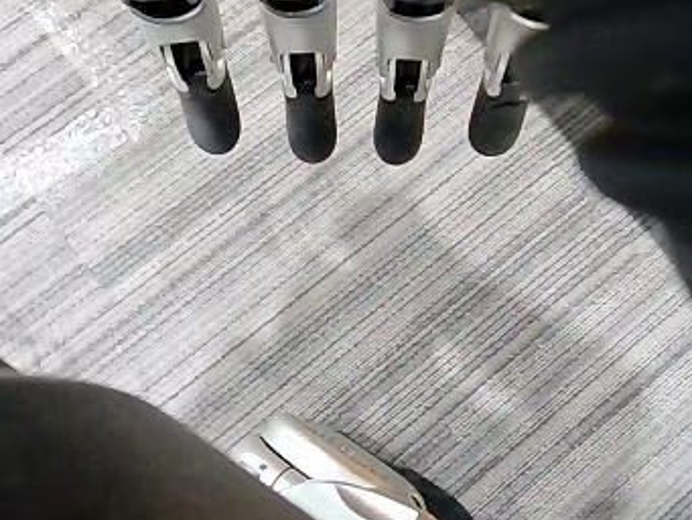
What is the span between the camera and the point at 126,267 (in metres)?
0.626

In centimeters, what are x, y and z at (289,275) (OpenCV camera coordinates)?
(-5.7, 1.6, 62.7)

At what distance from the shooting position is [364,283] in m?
0.628

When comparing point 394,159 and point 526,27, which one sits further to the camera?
point 394,159

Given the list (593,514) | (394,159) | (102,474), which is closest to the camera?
(102,474)

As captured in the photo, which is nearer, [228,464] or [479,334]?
[228,464]

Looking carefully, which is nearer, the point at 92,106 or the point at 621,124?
the point at 621,124

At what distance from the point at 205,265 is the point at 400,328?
20.8cm

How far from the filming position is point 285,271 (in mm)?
628

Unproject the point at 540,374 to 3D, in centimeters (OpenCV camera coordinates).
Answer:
(19.5, 11.5, 61.5)

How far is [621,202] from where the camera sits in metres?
0.068

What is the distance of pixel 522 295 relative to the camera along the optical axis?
2.065 ft

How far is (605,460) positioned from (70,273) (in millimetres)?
563

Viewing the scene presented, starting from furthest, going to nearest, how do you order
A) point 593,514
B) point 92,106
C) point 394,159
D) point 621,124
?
point 92,106 → point 593,514 → point 394,159 → point 621,124

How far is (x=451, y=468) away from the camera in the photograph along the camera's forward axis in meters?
0.595

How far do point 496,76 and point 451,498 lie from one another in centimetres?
54.4

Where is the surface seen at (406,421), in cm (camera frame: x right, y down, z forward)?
(6.0, 15.8, 60.2)

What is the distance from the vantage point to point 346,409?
0.603 metres

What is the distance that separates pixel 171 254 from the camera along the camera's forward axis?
0.629 metres

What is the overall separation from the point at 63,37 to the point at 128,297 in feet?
0.995

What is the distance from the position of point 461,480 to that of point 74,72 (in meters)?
0.587

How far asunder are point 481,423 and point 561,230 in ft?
0.707

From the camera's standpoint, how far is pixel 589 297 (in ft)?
2.071
